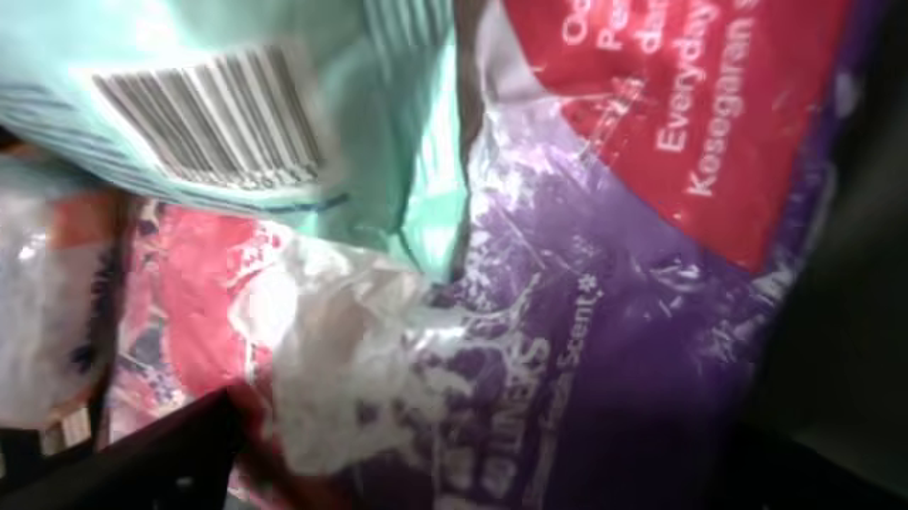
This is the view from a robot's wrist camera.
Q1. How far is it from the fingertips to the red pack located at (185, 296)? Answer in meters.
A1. 0.061

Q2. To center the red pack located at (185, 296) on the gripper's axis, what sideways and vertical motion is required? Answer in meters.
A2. 0.055 left / 0.023 up

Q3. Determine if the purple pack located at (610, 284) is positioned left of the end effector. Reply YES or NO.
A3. NO.

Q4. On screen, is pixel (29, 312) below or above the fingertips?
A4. Above.

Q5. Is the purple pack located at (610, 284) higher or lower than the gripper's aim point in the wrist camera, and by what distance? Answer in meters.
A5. 0.038 up

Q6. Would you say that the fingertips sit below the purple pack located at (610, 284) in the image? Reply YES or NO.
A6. YES.

